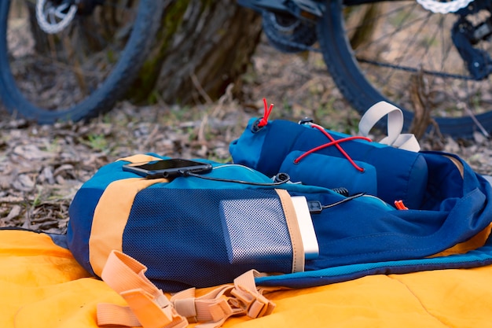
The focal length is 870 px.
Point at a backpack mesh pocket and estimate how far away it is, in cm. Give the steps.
Pixel: (207, 234)
Edge pixels: (123, 236), (289, 234)
Apparent size = sqrt((289 - 123)^2 + (236 - 234)^2) = 166 px
Actual size ≈ 21.1 cm
Depth = focal length * actual size / apparent size = 870 * 21.1 / 166 = 110.6 cm
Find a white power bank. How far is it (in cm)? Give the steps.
Pixel: (306, 227)
Edge pixels: (298, 196), (313, 258)
Apparent size = sqrt((313 - 298)^2 + (258 - 196)^2) = 64 px
Actual size ≈ 8.3 cm
Depth = focal length * actual size / apparent size = 870 * 8.3 / 64 = 112.8 cm
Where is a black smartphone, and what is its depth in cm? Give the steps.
Pixel: (167, 167)
Edge pixels: (123, 169), (211, 167)
Apparent size = sqrt((211 - 123)^2 + (169 - 167)^2) = 88 px
Actual size ≈ 12.3 cm
Depth = focal length * actual size / apparent size = 870 * 12.3 / 88 = 121.6 cm
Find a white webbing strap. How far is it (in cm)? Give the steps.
Pixel: (391, 126)
Edge pixels: (367, 110), (420, 149)
Apparent size = sqrt((420 - 367)^2 + (149 - 110)^2) = 66 px
Actual size ≈ 10.2 cm
Depth = focal length * actual size / apparent size = 870 * 10.2 / 66 = 134.5 cm
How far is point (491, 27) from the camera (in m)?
1.608
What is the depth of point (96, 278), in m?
1.144
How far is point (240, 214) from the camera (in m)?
1.111
